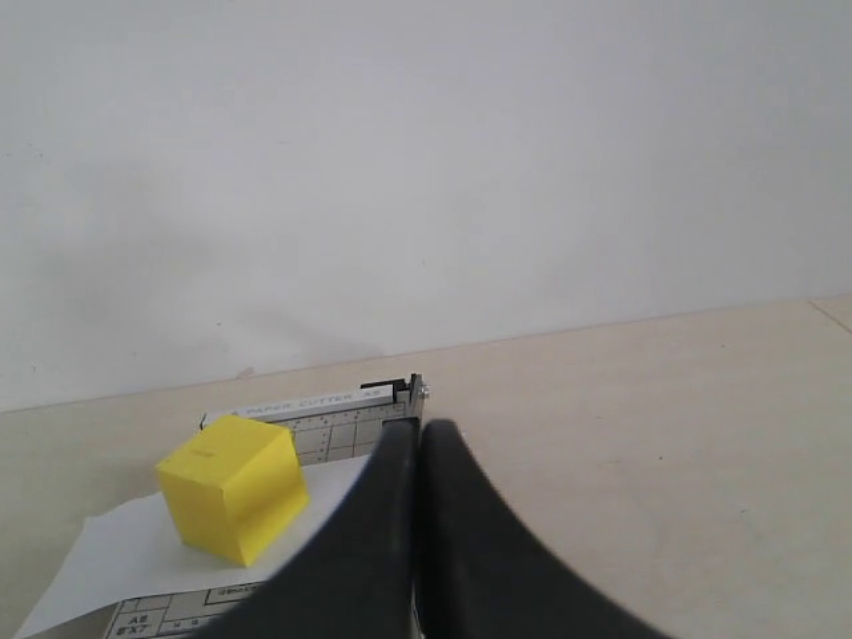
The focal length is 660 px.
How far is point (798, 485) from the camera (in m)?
0.445
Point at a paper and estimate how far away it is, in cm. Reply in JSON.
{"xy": [128, 553], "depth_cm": 43.8}
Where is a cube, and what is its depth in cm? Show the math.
Location: (232, 485)
Edges: (178, 532), (294, 448)
Size in pixels = sqrt((294 - 178)^2 + (532 - 448)^2) = 143 px
Physical size ≈ 9.0 cm
Depth = focal length * physical size / size in pixels = 660 * 9.0 / 143 = 41.5 cm
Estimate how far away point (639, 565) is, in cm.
40.6
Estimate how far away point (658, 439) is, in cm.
51.0
